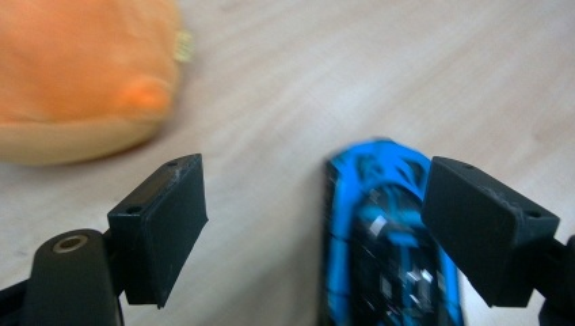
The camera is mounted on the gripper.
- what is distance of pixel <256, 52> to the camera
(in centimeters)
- 22 cm.
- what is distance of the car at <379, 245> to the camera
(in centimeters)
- 14 cm.
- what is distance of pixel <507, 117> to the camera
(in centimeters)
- 20 cm.
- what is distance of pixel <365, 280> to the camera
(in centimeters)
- 13 cm.
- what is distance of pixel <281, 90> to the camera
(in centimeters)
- 20 cm.
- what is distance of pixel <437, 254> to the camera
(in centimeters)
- 13 cm.
